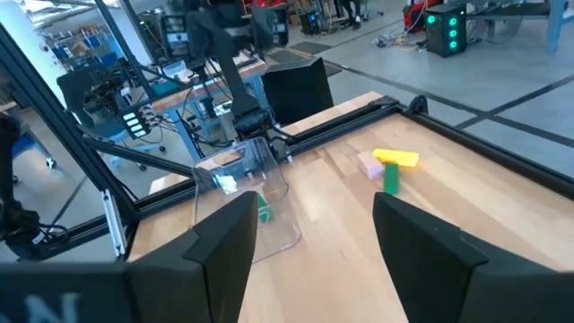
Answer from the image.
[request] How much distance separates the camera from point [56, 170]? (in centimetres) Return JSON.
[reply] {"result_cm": 369.3}
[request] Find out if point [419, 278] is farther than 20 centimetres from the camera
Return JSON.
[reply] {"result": false}
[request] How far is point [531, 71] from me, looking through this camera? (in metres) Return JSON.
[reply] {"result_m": 2.463}
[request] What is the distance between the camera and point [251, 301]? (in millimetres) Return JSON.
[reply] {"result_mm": 415}
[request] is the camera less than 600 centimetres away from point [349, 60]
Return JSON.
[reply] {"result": true}
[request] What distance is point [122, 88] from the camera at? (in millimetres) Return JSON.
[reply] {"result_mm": 1948}
